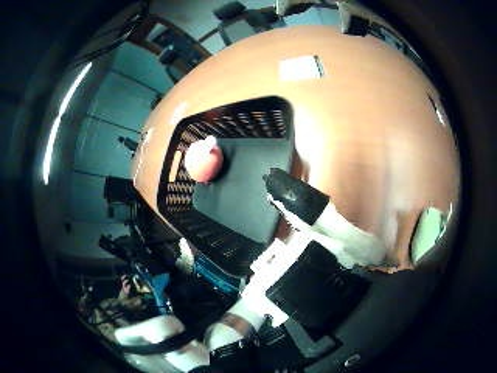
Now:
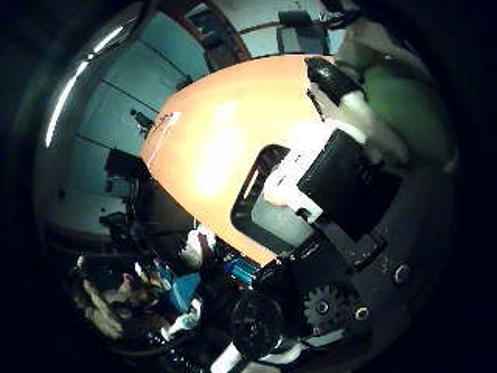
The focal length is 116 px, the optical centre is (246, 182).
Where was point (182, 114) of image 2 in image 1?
[153, 128]
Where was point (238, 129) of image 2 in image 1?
hidden
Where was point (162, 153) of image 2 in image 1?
[142, 168]
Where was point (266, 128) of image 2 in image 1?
hidden
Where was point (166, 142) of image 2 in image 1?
[144, 157]
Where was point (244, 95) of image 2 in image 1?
[192, 93]
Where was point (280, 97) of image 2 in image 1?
[217, 81]
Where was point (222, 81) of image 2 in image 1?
[180, 88]
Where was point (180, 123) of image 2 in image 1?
[152, 137]
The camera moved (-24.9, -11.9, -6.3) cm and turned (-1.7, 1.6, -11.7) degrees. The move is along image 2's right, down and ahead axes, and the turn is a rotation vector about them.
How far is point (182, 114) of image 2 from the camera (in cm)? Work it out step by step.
In image 1: (153, 128)
Lens distortion: too large to triangulate
Depth ~ 105.0 cm
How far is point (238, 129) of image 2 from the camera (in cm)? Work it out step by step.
In image 1: hidden, so can't triangulate
Depth ~ 62.3 cm
